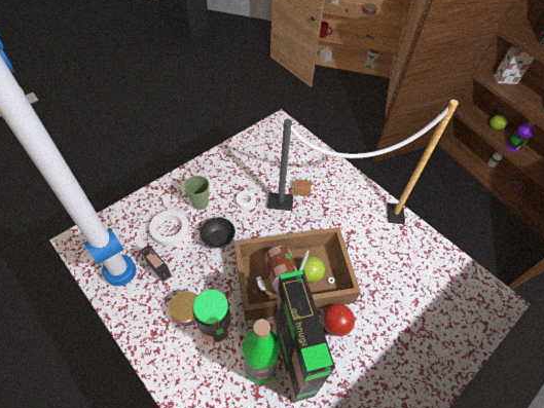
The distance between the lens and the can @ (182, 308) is 980 mm.
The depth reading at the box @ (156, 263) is 1015 mm.
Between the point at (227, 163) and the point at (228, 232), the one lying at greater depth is the point at (227, 163).
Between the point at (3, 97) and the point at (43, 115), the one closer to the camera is the point at (3, 97).
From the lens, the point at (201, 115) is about 2378 mm away.
